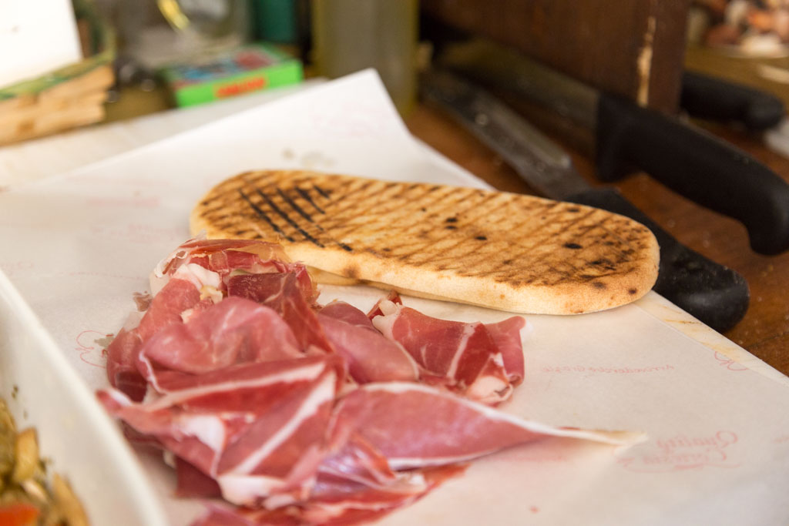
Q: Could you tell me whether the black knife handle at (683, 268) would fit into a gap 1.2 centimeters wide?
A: No
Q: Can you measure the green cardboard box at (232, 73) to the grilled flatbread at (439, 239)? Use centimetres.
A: 31.0
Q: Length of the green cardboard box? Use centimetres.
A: 10.0
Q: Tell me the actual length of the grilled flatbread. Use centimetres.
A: 24.5
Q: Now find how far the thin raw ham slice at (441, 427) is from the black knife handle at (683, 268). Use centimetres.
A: 18.3
